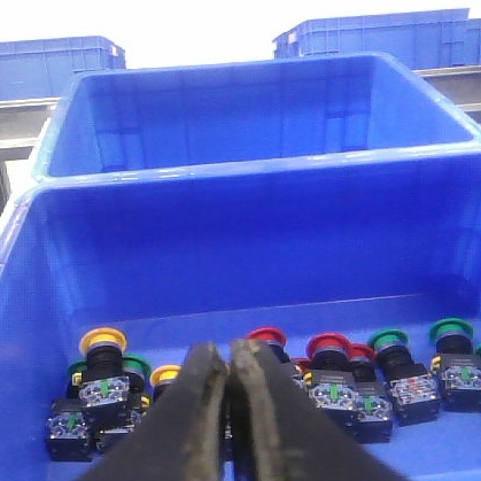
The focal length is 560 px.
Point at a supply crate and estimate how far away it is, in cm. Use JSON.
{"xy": [157, 119], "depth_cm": 78.4}
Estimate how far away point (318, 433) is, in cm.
7.9
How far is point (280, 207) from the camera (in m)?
0.51
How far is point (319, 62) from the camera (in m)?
0.76
